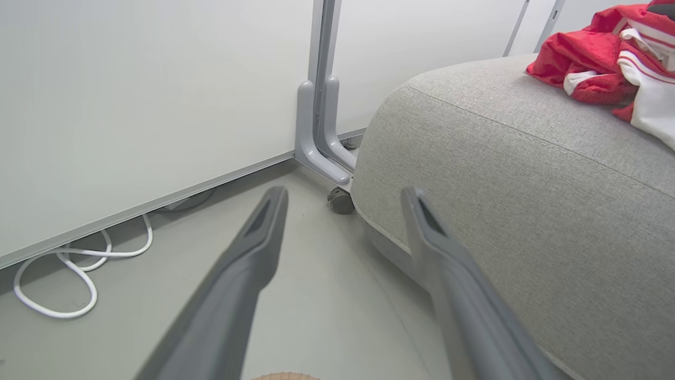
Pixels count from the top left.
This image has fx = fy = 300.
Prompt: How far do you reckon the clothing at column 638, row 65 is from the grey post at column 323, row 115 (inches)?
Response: roughly 21.9 in

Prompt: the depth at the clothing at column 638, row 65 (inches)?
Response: roughly 10.9 in

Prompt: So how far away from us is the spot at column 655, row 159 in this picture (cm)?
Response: roughly 25.2 cm

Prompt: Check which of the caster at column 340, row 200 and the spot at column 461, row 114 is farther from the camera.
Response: the caster at column 340, row 200

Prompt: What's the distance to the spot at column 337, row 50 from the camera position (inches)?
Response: roughly 25.5 in

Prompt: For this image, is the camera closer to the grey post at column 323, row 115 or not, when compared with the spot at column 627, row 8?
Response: nope

